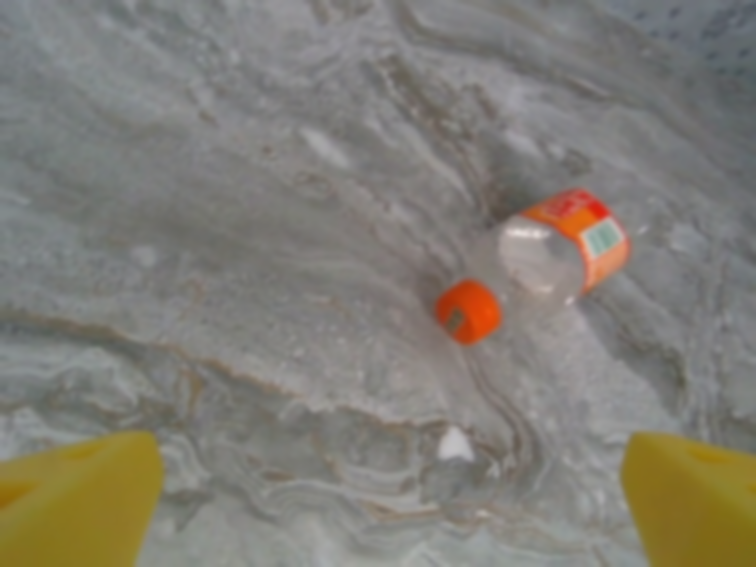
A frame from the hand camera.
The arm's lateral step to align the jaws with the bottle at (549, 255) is 8.6 centimeters right.
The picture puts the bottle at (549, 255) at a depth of 25.0 centimeters.
